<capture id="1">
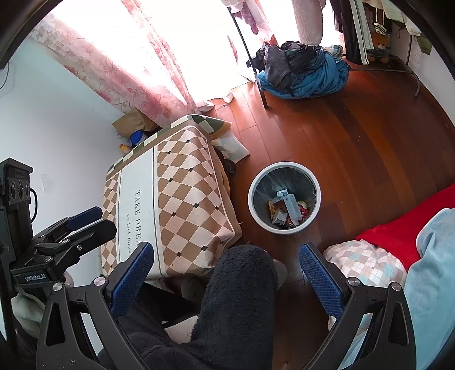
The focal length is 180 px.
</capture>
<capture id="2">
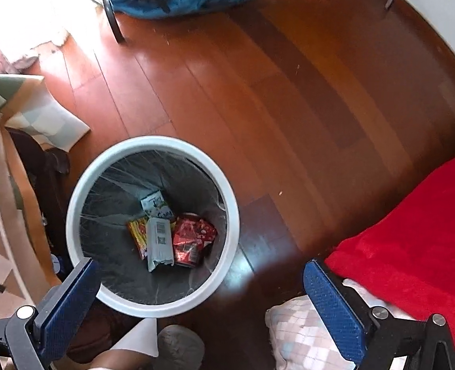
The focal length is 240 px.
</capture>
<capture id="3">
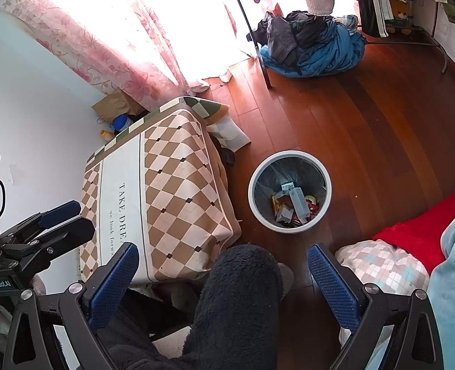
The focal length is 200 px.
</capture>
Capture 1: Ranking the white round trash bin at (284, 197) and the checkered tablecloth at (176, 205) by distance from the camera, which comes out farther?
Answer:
the white round trash bin
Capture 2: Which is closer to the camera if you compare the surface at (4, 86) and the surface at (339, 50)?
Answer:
the surface at (4, 86)
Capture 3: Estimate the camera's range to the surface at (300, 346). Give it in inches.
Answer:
23.5 inches
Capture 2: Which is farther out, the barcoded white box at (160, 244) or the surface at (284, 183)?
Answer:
the surface at (284, 183)
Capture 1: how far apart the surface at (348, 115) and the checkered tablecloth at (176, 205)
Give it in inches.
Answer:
41.6 inches
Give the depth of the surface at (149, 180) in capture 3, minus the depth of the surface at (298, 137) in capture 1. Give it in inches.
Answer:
-12.7 inches
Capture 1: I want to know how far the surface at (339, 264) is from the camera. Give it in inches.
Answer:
12.9 inches
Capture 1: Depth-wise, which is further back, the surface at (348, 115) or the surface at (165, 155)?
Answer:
the surface at (348, 115)
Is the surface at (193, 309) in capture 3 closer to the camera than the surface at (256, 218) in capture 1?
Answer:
nope
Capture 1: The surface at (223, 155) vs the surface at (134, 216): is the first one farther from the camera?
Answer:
yep
